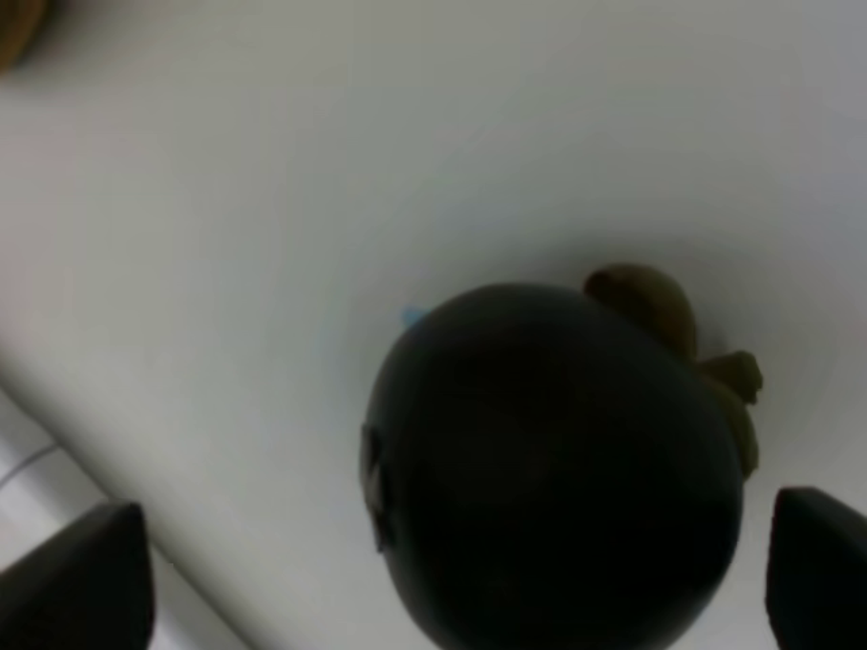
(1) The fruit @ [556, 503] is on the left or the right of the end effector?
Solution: Right
